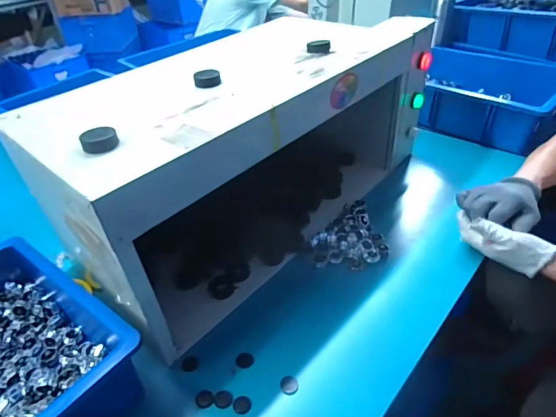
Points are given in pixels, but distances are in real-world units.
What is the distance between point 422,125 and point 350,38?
1.261 ft

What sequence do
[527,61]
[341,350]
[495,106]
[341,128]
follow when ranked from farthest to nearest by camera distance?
[527,61] → [495,106] → [341,128] → [341,350]

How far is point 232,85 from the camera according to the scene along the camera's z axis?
53.3 centimetres

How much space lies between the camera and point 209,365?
19.73 inches

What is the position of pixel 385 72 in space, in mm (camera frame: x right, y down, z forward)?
(178, -225, 643)

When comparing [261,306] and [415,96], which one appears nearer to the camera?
[261,306]

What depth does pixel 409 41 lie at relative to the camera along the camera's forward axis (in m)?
0.660

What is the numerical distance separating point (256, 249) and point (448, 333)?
619 mm

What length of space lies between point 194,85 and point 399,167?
1.569ft

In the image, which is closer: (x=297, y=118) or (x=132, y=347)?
(x=132, y=347)

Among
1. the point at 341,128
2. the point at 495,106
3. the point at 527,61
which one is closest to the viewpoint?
the point at 341,128

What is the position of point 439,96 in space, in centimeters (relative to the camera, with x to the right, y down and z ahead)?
(37.3, -26.1, 90.1)

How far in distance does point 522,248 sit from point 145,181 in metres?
0.504

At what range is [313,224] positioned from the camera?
2.220 ft

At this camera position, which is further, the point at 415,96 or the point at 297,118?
the point at 415,96

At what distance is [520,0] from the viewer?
1.152m

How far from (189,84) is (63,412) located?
1.393 feet

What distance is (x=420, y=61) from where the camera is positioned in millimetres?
709

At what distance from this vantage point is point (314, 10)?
4.587 feet

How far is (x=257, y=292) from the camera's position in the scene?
1.935 feet

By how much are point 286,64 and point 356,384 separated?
452 millimetres

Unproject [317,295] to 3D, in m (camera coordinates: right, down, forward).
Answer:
(0.059, 0.132, 0.581)

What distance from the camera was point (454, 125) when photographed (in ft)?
2.956
